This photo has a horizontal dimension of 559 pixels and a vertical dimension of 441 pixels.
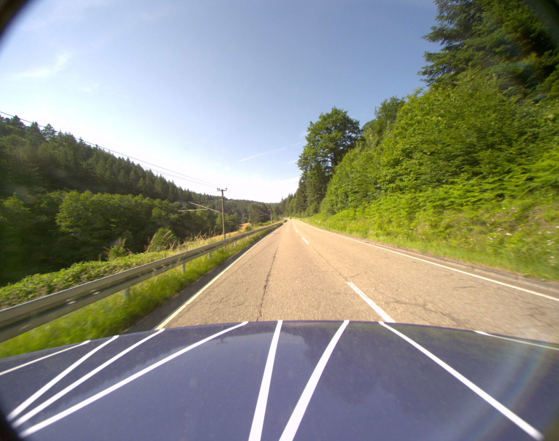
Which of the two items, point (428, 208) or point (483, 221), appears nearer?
point (483, 221)

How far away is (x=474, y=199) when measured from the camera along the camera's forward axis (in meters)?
7.19

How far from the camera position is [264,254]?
31.9 ft

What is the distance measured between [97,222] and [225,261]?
81744 mm

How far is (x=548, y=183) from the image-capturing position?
5.63m

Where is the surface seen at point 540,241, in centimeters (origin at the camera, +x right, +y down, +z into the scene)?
(572, 42, 432)

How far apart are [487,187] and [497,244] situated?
3052mm

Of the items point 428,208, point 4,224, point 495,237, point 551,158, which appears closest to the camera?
point 495,237

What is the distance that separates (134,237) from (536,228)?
99.1 meters

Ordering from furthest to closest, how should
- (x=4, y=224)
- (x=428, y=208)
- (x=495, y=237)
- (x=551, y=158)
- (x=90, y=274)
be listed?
(x=4, y=224) > (x=90, y=274) > (x=428, y=208) > (x=551, y=158) > (x=495, y=237)

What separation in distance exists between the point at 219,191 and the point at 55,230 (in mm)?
74127

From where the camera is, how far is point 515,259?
511 centimetres

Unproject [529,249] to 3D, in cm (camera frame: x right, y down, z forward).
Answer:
(627, 67, 495)

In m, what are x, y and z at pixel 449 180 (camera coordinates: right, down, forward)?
(7.93, -1.99, 9.20)

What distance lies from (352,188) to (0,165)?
129 metres

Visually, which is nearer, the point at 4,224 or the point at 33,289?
the point at 33,289

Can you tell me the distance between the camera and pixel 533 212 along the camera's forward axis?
234 inches

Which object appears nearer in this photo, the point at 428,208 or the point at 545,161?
the point at 545,161

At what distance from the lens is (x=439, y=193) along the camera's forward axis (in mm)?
8999

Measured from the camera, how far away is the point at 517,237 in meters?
5.36

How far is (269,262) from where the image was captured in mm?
7979

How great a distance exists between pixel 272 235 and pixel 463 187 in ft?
53.3

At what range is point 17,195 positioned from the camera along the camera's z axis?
61222mm
